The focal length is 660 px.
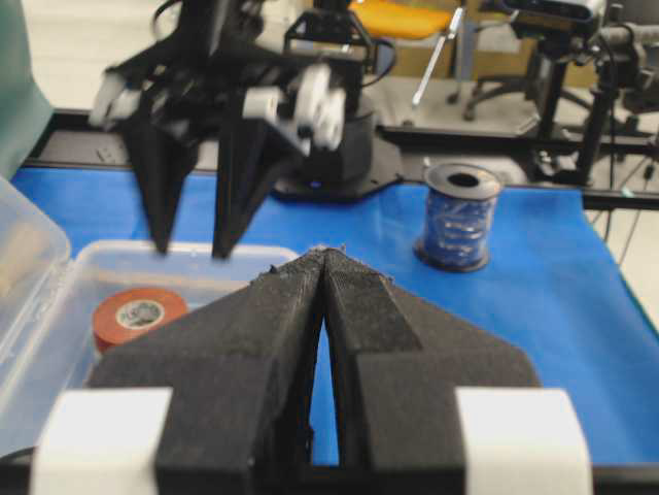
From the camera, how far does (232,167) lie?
30.6 centimetres

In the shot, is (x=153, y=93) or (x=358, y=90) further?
(x=358, y=90)

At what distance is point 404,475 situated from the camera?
1.97 inches

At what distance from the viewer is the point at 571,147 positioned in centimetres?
88.7

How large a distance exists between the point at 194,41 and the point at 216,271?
8.84 inches

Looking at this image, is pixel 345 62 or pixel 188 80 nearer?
pixel 188 80

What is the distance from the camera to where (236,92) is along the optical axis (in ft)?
1.036

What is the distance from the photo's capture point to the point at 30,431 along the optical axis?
1.329ft

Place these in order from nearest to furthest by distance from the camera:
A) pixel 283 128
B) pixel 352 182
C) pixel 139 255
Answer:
1. pixel 283 128
2. pixel 139 255
3. pixel 352 182

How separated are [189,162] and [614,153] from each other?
73.6 cm

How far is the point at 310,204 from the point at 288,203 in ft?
0.077

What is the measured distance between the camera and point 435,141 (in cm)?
88.3

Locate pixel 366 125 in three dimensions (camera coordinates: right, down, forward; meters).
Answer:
(0.053, -0.129, 0.717)

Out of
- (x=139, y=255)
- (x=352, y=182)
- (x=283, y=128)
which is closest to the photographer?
(x=283, y=128)

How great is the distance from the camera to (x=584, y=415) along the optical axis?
471mm

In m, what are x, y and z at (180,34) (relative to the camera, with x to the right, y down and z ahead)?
(-0.070, -0.107, 0.336)

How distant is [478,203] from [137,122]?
1.145 ft

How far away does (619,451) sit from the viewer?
0.444 meters

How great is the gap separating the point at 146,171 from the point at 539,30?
50.9 centimetres

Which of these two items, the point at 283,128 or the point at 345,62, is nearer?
the point at 283,128

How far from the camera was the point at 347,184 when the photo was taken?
733 mm

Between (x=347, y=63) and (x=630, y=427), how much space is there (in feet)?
1.366

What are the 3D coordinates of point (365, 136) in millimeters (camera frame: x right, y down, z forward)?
(52, -118, 726)
